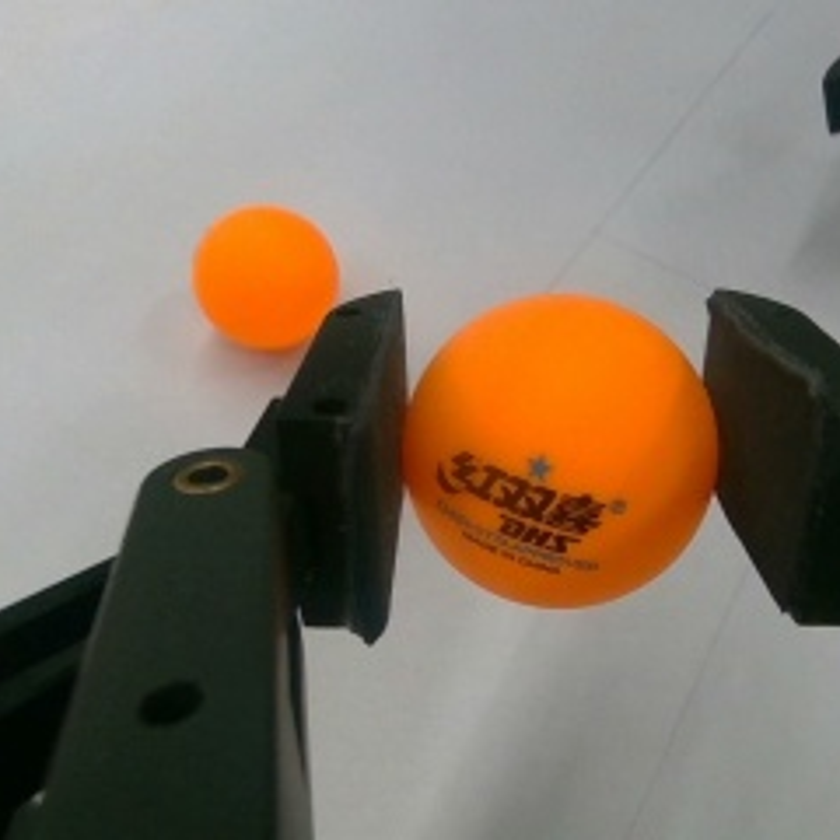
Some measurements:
- Is the orange ball at pixel column 264, row 260 small enough across to fit a 2cm opening? Yes or no?
= no
- How far from the camera would you say the orange ball at pixel column 264, row 260 is? I need it in cm. Number only.
= 20.0
